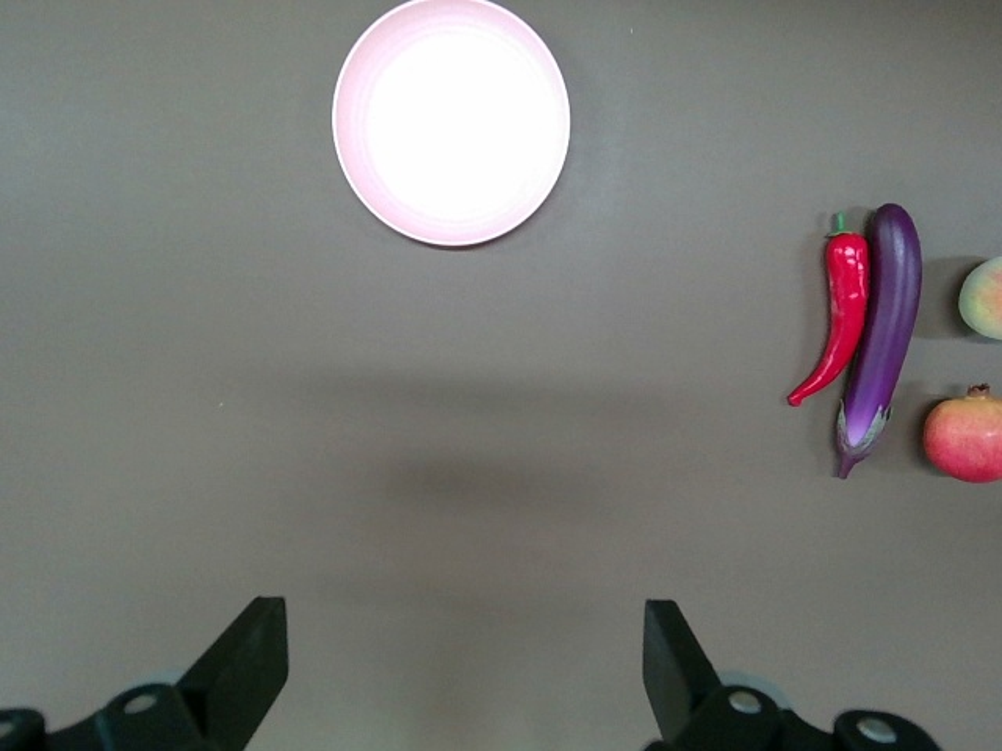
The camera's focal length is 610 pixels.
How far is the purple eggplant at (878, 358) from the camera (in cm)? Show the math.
True span ~ 22.3 cm
Opposite edges: (862, 459), (903, 209)
Apparent span = sqrt((903 - 862)**2 + (459 - 209)**2) = 253 px
Depth = focal length * true span / apparent span = 610 * 22.3 / 253 = 53.8 cm
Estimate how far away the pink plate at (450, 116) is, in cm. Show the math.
True span ~ 19.7 cm
Opposite edges: (332, 122), (569, 122)
Apparent span = 569 - 332 = 237 px
Depth = focal length * true span / apparent span = 610 * 19.7 / 237 = 50.7 cm
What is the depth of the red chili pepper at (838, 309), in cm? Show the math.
True span ~ 14.1 cm
Opposite edges: (818, 391), (858, 234)
Apparent span = sqrt((858 - 818)**2 + (391 - 234)**2) = 162 px
Depth = focal length * true span / apparent span = 610 * 14.1 / 162 = 53.1 cm
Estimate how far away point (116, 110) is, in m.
0.52
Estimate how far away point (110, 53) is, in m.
0.52
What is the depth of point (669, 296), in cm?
55.3
